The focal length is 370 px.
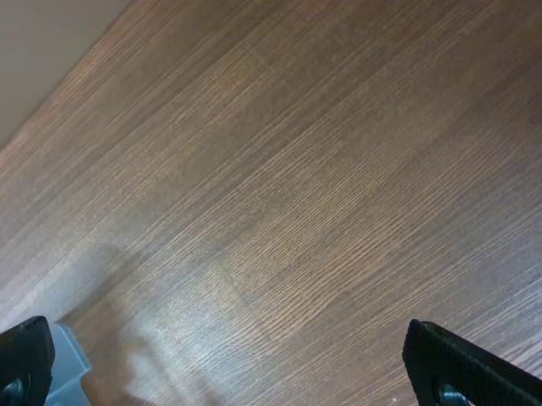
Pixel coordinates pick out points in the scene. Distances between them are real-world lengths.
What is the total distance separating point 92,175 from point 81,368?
0.213 m

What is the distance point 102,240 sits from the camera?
389 millimetres

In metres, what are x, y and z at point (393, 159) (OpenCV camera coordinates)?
(0.110, -0.039, 0.342)

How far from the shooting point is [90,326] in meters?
0.383

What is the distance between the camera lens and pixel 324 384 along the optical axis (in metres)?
0.336

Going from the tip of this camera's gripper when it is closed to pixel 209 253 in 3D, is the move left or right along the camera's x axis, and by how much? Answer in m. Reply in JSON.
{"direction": "left", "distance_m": 0.054}

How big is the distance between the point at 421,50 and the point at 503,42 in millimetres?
64

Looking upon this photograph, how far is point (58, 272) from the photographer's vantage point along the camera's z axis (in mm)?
396

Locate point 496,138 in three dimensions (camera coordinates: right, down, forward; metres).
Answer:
(0.191, -0.055, 0.328)

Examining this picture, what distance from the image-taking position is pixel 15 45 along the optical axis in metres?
0.342

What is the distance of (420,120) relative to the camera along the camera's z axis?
341 mm

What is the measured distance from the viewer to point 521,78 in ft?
1.080

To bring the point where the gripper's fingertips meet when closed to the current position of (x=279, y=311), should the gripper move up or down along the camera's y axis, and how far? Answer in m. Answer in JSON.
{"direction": "down", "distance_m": 0.068}

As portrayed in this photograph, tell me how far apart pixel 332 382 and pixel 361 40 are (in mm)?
320

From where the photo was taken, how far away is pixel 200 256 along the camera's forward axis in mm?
367

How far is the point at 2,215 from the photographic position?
41.7cm

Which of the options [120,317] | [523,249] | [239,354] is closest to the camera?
[523,249]

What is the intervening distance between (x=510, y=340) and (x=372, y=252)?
12.6 cm

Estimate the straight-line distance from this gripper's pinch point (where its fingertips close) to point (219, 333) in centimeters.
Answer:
28.2

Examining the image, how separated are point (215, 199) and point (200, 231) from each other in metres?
0.037

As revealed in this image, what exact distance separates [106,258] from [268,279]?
180mm

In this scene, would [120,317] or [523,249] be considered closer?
[523,249]

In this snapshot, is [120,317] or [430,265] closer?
[430,265]

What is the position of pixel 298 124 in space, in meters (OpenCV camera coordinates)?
(0.026, -0.076, 0.361)

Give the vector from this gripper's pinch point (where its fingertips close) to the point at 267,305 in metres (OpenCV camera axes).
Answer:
(0.005, 0.063, 0.257)

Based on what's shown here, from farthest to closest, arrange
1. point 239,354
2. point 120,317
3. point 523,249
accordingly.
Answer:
point 120,317 > point 239,354 > point 523,249

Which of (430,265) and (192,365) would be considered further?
(192,365)
